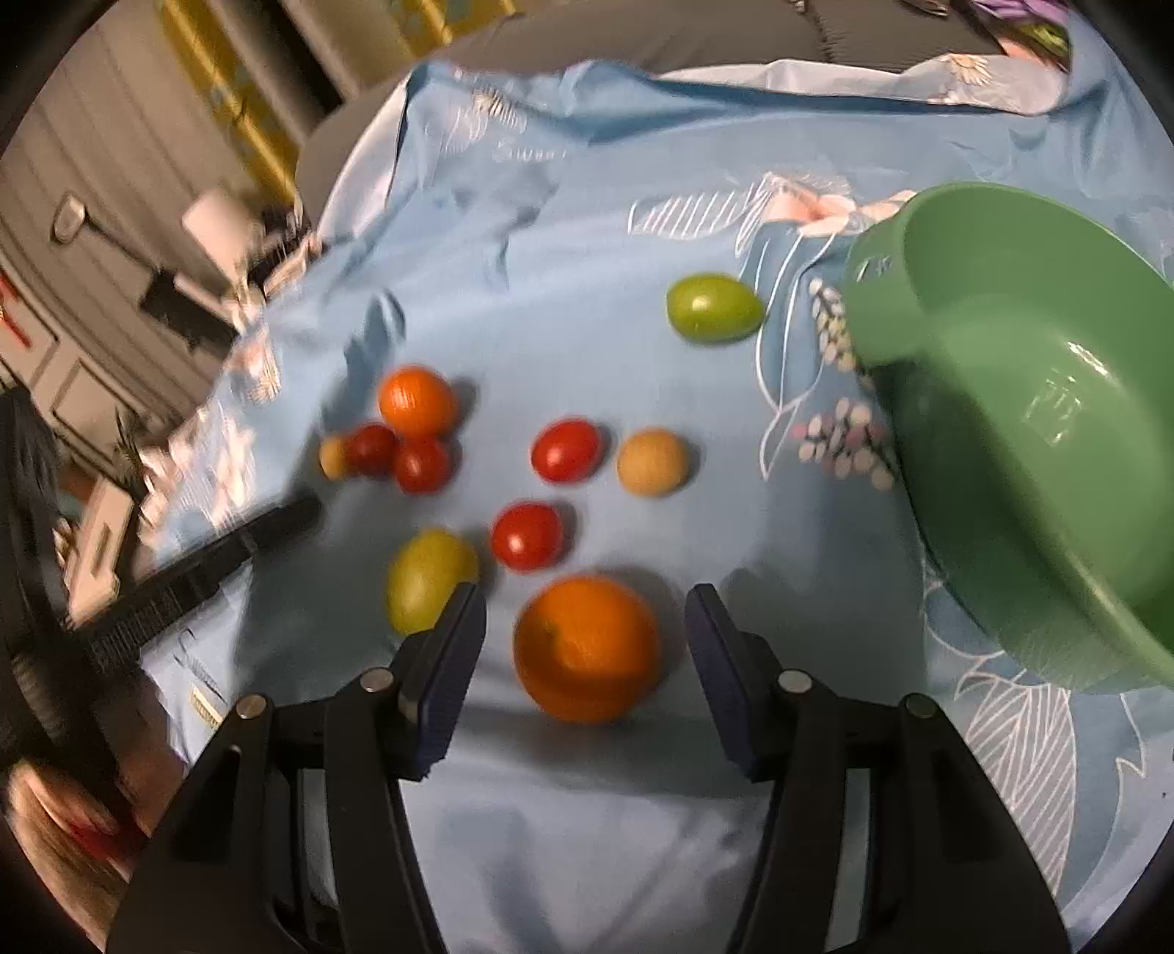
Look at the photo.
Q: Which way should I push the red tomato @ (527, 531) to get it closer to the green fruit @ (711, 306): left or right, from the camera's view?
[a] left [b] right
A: b
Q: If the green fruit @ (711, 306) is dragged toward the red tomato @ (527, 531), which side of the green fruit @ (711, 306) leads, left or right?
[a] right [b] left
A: b
